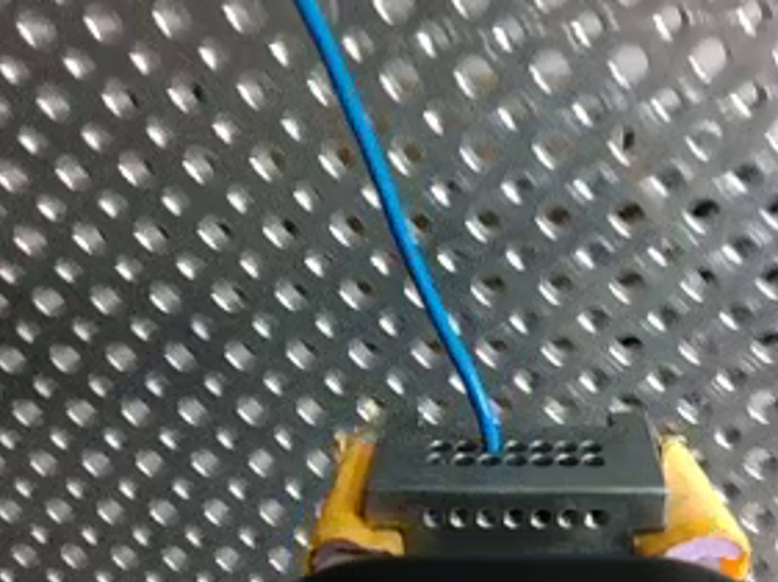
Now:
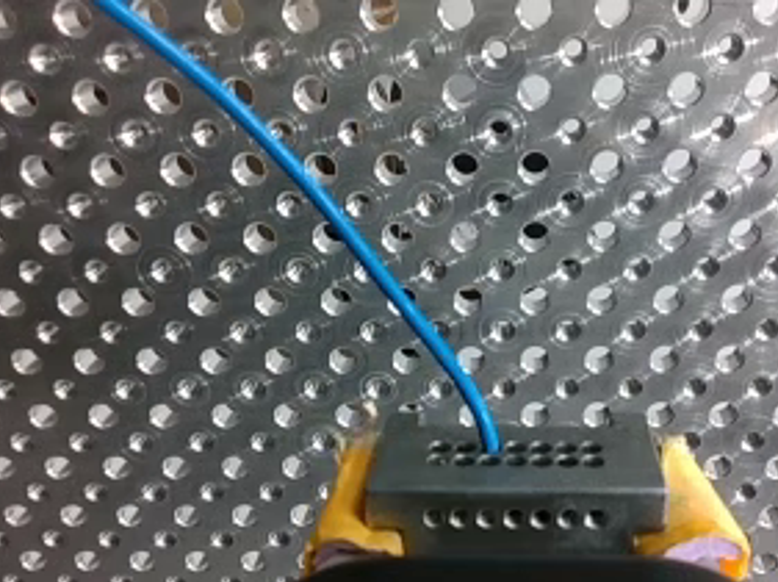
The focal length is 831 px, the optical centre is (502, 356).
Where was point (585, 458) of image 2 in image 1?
on the gripper
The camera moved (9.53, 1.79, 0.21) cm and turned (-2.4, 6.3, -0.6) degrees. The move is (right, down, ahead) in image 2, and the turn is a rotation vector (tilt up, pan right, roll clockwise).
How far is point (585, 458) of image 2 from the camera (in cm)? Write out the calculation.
Same point in image 1: it moves with the camera, so can't triangulate
Depth by eye ≈ 11.8 cm
